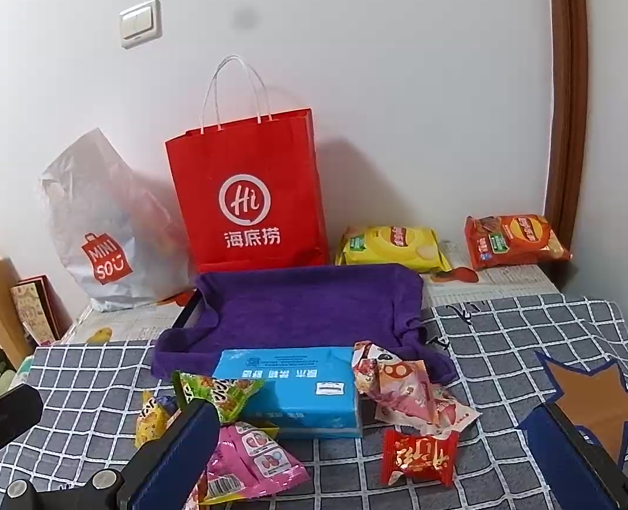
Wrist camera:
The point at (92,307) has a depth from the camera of 0.64 m.
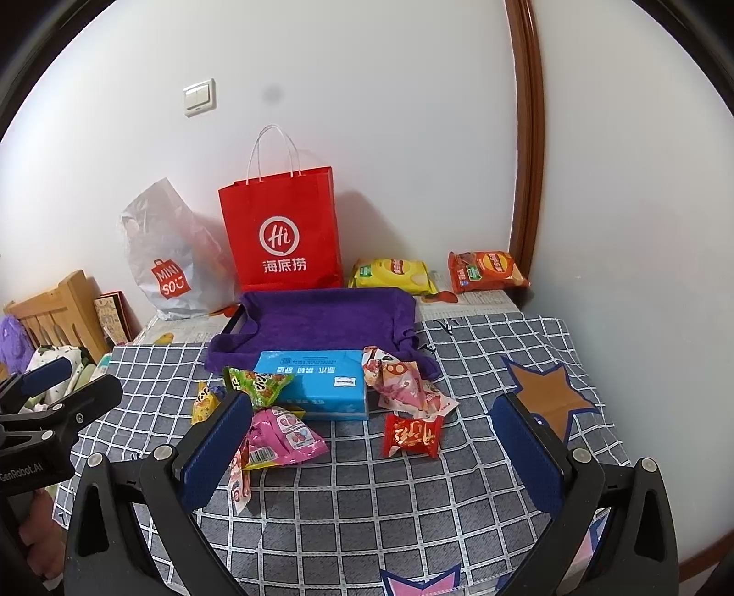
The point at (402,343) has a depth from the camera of 0.43 m.
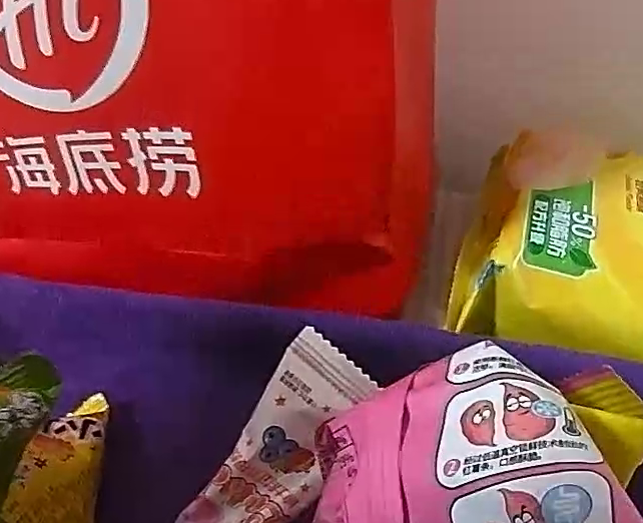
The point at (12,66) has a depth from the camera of 0.19 m.
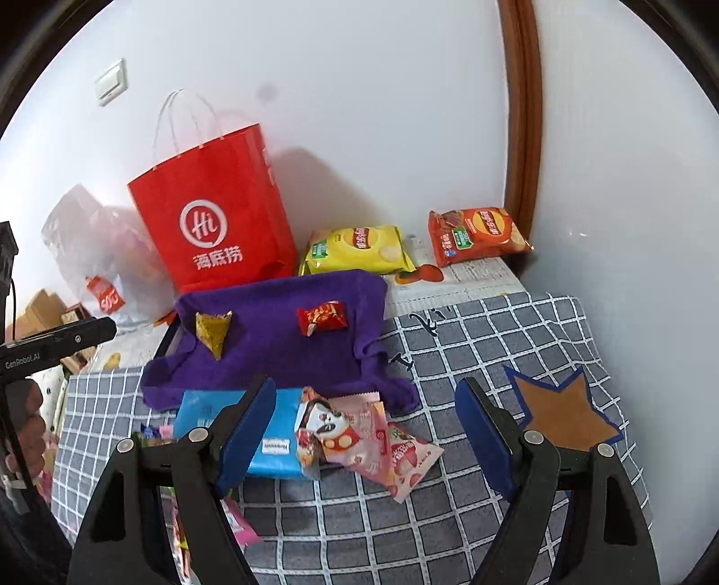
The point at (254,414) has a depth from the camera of 0.08 m.
